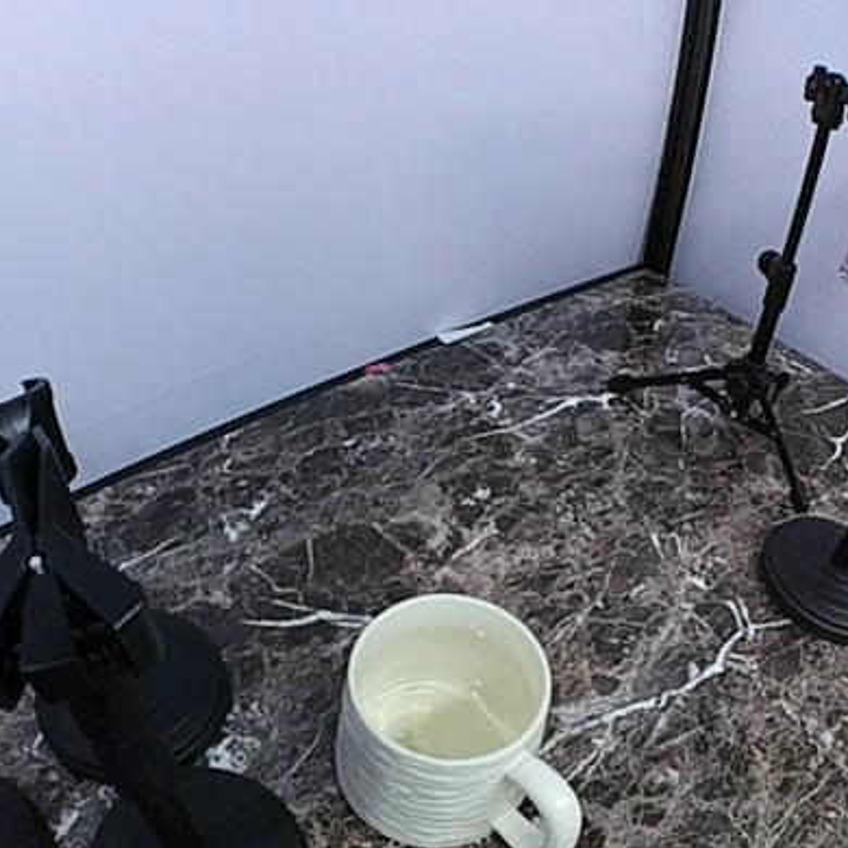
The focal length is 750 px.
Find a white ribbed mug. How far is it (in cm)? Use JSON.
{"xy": [422, 799], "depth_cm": 30.5}
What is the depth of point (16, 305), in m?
0.436
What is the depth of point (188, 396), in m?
0.569
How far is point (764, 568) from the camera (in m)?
0.459
